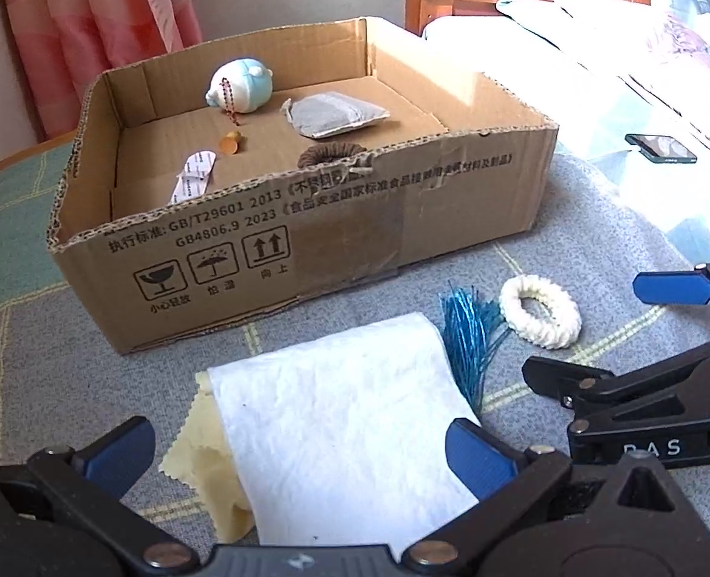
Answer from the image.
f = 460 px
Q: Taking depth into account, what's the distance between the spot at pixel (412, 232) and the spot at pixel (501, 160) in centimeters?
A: 5.9 centimetres
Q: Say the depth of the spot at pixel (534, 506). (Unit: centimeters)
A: 6.7 centimetres
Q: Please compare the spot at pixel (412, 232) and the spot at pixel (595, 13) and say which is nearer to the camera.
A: The spot at pixel (412, 232)
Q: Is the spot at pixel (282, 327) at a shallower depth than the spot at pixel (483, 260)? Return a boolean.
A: True
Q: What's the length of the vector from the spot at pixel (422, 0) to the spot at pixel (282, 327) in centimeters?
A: 109.2 centimetres
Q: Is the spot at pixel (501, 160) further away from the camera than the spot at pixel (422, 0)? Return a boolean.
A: False
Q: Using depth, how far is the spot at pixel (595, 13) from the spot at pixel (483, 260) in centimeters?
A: 96.8 centimetres
